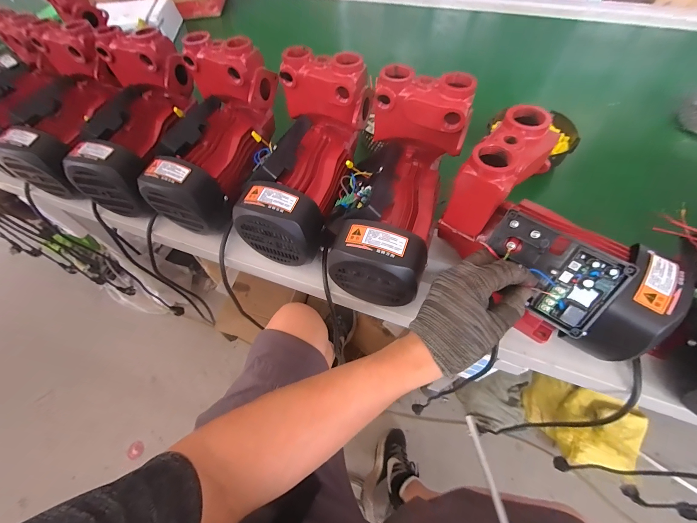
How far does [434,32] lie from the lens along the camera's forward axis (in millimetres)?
2220

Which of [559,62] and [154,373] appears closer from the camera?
[154,373]

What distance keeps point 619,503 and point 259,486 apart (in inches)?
44.73

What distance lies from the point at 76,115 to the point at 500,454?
134.0cm

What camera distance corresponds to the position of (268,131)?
20.74 inches

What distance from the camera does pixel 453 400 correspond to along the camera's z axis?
1.009 m

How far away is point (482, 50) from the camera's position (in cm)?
226.2

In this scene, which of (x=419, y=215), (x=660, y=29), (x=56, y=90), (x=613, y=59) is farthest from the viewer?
(x=613, y=59)

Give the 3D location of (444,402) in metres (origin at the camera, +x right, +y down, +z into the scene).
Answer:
(0.329, 0.482, 1.007)

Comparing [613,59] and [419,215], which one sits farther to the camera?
[613,59]

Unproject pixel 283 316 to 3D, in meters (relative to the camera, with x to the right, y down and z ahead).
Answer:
(-0.110, 0.093, 0.497)

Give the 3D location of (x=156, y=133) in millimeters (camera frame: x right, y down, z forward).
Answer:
(-318, -212, 487)

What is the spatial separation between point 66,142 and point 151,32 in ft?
0.767

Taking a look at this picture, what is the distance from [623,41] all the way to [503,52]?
0.702m

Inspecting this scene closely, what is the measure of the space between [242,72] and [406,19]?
8.047ft

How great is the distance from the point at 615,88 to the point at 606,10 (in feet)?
1.593

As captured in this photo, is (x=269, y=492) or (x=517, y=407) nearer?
(x=269, y=492)

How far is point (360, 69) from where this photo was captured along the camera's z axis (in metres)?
0.379

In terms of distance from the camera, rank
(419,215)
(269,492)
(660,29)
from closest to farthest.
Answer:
(269,492) < (419,215) < (660,29)

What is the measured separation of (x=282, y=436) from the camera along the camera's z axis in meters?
0.285

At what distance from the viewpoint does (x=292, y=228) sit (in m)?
0.368

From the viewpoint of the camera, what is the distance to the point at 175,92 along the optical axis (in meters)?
0.492

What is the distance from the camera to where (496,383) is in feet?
3.146
